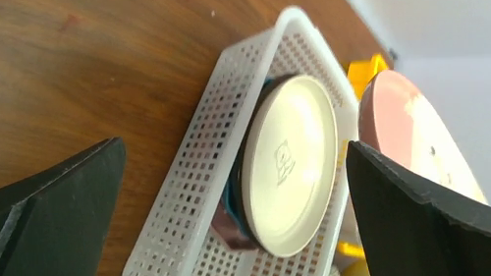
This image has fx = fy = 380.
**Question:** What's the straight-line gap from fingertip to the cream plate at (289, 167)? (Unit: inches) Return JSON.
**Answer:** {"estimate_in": 12.3}

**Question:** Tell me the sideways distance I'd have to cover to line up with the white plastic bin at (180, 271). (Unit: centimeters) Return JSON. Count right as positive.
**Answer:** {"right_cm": -4.6}

